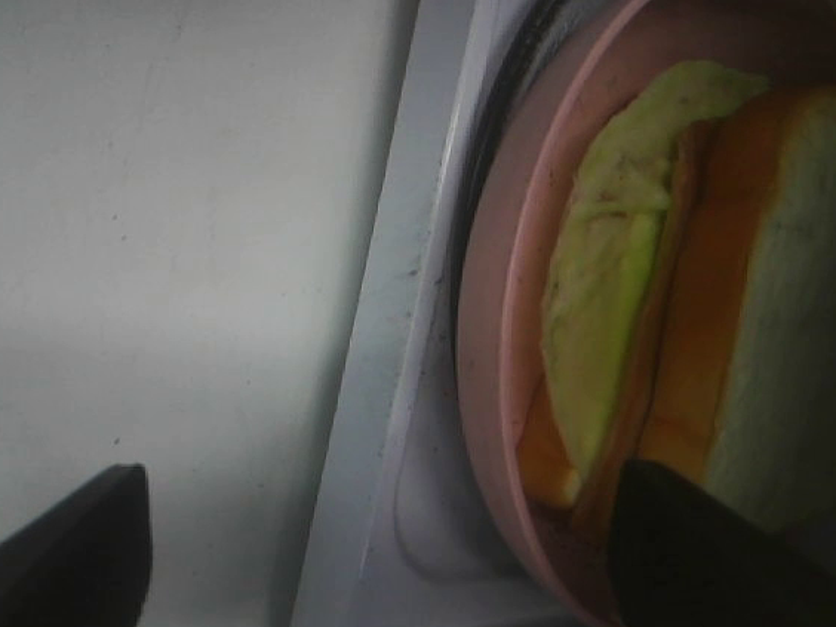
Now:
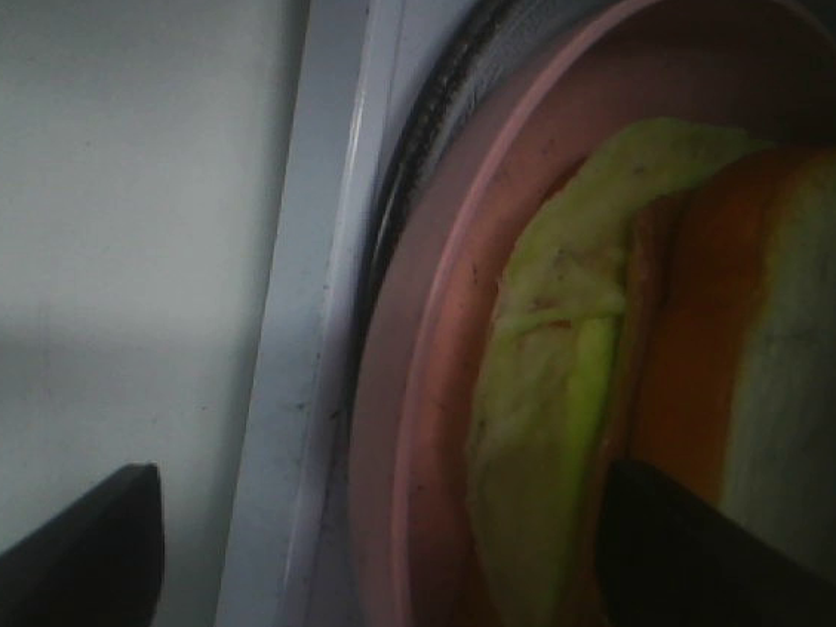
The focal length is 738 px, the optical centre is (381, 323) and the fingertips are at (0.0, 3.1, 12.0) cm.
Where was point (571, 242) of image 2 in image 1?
[630, 150]
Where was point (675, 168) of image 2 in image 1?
[710, 101]
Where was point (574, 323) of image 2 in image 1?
[629, 215]
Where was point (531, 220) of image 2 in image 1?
[601, 131]
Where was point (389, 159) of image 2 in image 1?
[491, 84]
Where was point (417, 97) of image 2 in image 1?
[516, 33]
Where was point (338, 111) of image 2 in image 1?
[455, 28]
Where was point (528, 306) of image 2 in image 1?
[596, 197]
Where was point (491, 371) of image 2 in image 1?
[565, 245]
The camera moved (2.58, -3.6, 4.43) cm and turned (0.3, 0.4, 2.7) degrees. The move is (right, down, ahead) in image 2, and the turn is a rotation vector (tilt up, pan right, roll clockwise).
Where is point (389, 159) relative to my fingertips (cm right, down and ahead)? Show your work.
Match in image 1: (491, 84)
Lens distortion: small
Corrected for the turn = (491, 84) rotated by (-0.3, -0.4, -2.7) degrees = (474, 84)
Parallax in x = 474 - 389 = 85 px
Pixels from centre = 474 - 381 = 93 px
Depth = (focal length * move right - pixels from centre * move ahead) / parallax = (738 * 2.58 - 93 * 4.43) / 85 = (1904.04 - 411.99) / 85 = 1492.05 / 85 = 17.6 cm
Right of the camera = (x - centre x) * depth / focal length = (389 - 381) * 17.6 / 738 = 0.2 cm
Down from the camera = (y - centre y) * depth / focal length = (159 - 323) * 17.6 / 738 = -3.9 cm
Offset = (right, down, depth) - fingertips = (0.2, -3.9, 17.6) - (0.0, 3.1, 12.0) = (0.2, -7.0, 5.6) cm
Would the fingertips close on that exact spot? no
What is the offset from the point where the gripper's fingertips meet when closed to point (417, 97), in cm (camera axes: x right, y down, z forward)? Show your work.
Match in image 1: (516, 33)
Lens distortion: small
Corrected for the turn = (516, 33) rotated by (-0.3, -0.4, -2.7) degrees = (497, 32)
Parallax in x = 497 - 417 = 80 px
Pixels from centre = 497 - 381 = 116 px
Depth = (focal length * move right - pixels from centre * move ahead) / parallax = (738 * 2.58 - 116 * 4.43) / 80 = (1904.04 - 513.88) / 80 = 1390.16 / 80 = 17.4 cm
Right of the camera = (x - centre x) * depth / focal length = (417 - 381) * 17.4 / 738 = 0.8 cm
Down from the camera = (y - centre y) * depth / focal length = (97 - 323) * 17.4 / 738 = -5.3 cm
Offset = (right, down, depth) - fingertips = (0.8, -5.3, 17.4) - (0.0, 3.1, 12.0) = (0.8, -8.4, 5.4) cm
Would the fingertips close on that exact spot? no
